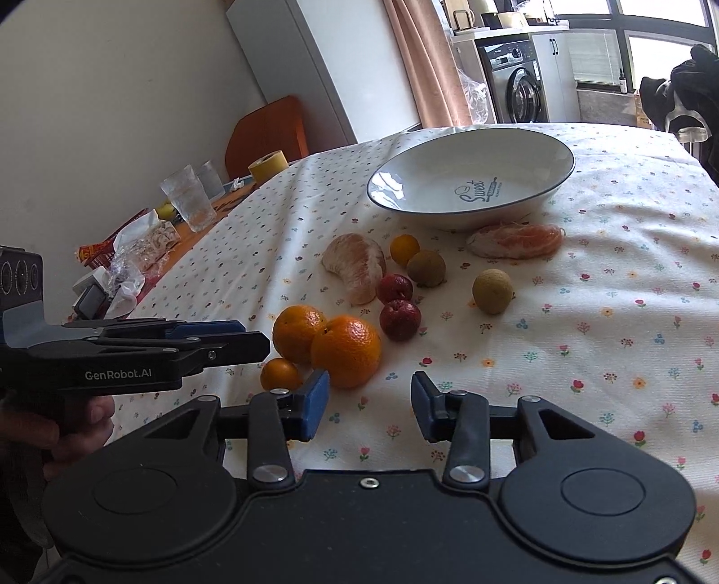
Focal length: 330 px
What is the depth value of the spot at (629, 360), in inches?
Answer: 5.4 inches
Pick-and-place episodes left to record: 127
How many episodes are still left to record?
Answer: 127 episodes
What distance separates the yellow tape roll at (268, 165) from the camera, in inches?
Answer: 24.5 inches
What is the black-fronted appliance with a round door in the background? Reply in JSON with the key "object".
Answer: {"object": "washing machine"}
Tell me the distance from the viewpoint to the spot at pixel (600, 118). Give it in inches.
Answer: 75.0 inches
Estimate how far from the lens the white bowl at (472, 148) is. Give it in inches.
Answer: 14.0 inches
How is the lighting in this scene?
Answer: Daylight comes in from the bright windows at the back, leaving the left wall rather dim.
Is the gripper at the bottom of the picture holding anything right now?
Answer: No, its jaws are open and empty.
